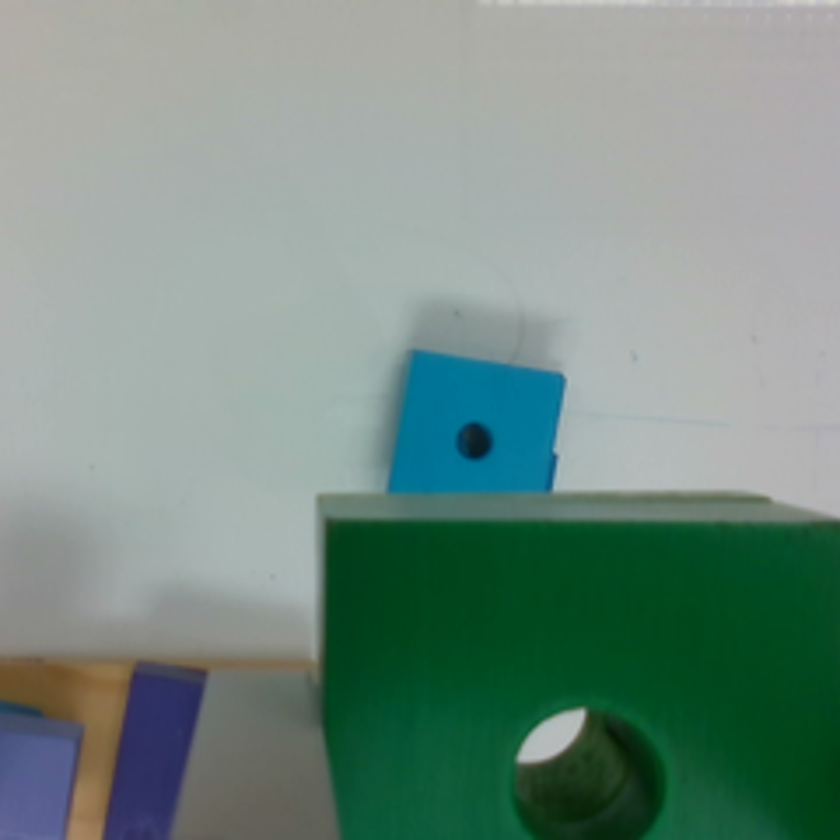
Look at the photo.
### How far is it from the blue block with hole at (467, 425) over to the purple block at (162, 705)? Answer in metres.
0.176

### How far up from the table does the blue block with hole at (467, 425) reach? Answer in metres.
0.027

